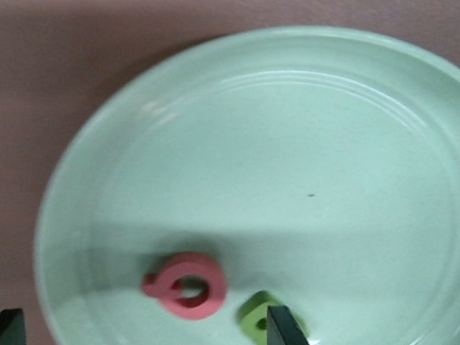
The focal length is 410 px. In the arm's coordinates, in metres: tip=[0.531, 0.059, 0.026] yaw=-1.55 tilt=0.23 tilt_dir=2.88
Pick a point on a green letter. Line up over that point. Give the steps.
Green letter: at (258, 311)
Where the gripper would land: (151, 282)
Offset right in the picture ~ 0.048 m
Offset up in the picture ~ -0.015 m
Picture right, in the arm's axes = (cos(yaw), sin(yaw)) = (cos(-1.55), sin(-1.55)) = (0.021, -1.000)
Picture up, in the arm's axes = (-sin(yaw), cos(yaw)) = (1.000, 0.021)
Move = offset right * picture right + offset up * picture up = 0.048 * (0.021, -1.000) + (-0.015) * (1.000, 0.021) = (-0.014, -0.048) m
Target = tip + move = (0.531, 0.059) + (-0.014, -0.048) = (0.517, 0.011) m
Distance to move = sqrt((-0.014)**2 + (-0.048)**2) = 0.050 m
Lined up before moving (within 0.02 m)? 0.050 >= 0.02, so no
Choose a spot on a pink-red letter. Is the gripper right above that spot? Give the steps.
Pink-red letter: at (186, 285)
Where the gripper would land: (151, 282)
Offset right in the picture ~ 0.015 m
Offset up in the picture ~ -0.004 m
Picture right, in the arm's axes = (cos(yaw), sin(yaw)) = (cos(-1.55), sin(-1.55)) = (0.021, -1.000)
Picture up, in the arm's axes = (-sin(yaw), cos(yaw)) = (1.000, 0.021)
Move = offset right * picture right + offset up * picture up = 0.015 * (0.021, -1.000) + (-0.004) * (1.000, 0.021) = (-0.004, -0.015) m
Target = tip + move = (0.531, 0.059) + (-0.004, -0.015) = (0.527, 0.044) m
Distance to move = sqrt((-0.004)**2 + (-0.015)**2) = 0.016 m
Lined up (within 0.02 m)? 0.016 < 0.02, so yes
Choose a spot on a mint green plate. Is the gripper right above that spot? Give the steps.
Mint green plate: at (340, 142)
Where the gripper would land: (151, 282)
Offset right in the picture ~ 0.076 m
Offset up in the picture ~ 0.064 m
Picture right, in the arm's axes = (cos(yaw), sin(yaw)) = (cos(-1.55), sin(-1.55)) = (0.021, -1.000)
Picture up, in the arm's axes = (-sin(yaw), cos(yaw)) = (1.000, 0.021)
Move = offset right * picture right + offset up * picture up = 0.076 * (0.021, -1.000) + 0.064 * (1.000, 0.021) = (0.066, -0.075) m
Target = tip + move = (0.531, 0.059) + (0.066, -0.075) = (0.597, -0.016) m
Distance to move = sqrt(0.066**2 + (-0.075)**2) = 0.100 m
Lined up (within 0.02 m)? 0.100 >= 0.02, so no
